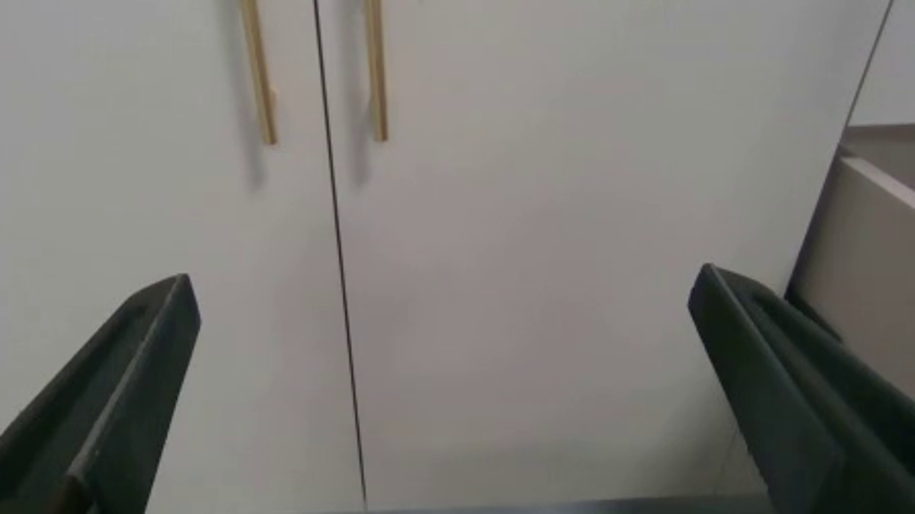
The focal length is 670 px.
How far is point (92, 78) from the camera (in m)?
0.45
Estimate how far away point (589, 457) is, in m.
0.73
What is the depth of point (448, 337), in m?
0.61
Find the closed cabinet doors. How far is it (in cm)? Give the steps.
Position in the image: (566, 253)
Opposite edges: (342, 227), (805, 227)
Size in pixels = 805 - 342 = 463 px
Physical size ≈ 39.3 cm
Distance from the camera = focal length · physical size / size in pixels = 670 · 39.3 / 463 = 56.9 cm
